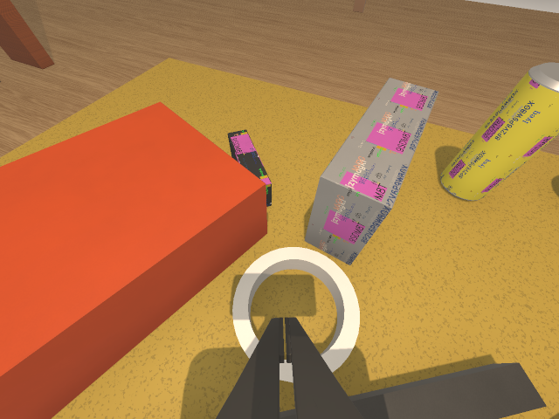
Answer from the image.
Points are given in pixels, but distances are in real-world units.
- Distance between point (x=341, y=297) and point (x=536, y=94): 228 mm
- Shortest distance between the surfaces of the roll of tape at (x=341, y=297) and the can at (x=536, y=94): 187 mm
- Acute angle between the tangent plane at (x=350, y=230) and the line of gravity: 0°
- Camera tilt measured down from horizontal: 55°
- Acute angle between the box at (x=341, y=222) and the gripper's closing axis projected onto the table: 57°
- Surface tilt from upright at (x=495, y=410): 90°
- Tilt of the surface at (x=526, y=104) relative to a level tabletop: 90°
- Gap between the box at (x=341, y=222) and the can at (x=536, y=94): 54 mm
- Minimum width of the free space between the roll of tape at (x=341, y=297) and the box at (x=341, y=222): 15 mm
